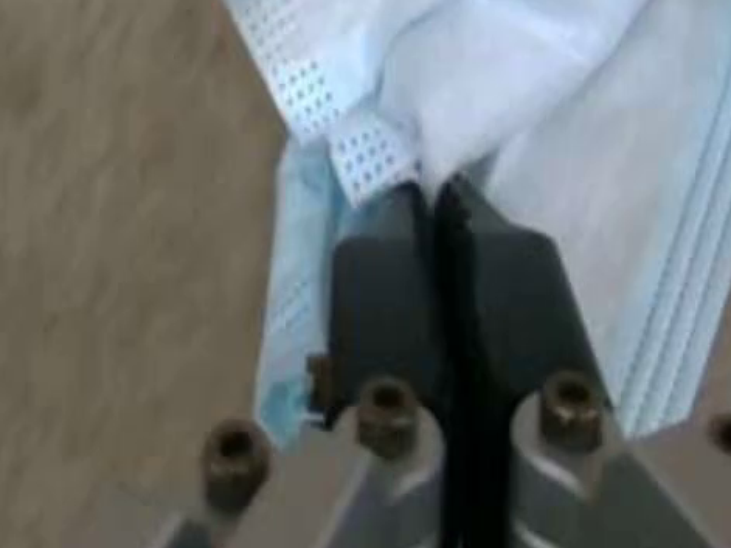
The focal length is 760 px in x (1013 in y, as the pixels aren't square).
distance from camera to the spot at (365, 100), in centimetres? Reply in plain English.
The z-distance from the camera to the spot at (365, 100) is 15.4 cm.
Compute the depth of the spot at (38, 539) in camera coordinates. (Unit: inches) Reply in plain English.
In camera coordinates, the spot at (38, 539) has a depth of 6.7 in.
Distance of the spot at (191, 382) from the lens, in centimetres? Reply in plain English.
Looking through the camera, the spot at (191, 382) is about 17.2 cm away.
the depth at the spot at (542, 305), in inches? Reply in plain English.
The depth of the spot at (542, 305) is 4.4 in.
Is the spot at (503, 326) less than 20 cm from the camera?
yes
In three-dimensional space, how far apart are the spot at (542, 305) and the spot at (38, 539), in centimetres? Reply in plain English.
In the real scene, the spot at (542, 305) and the spot at (38, 539) are separated by 12.2 cm, point to point.
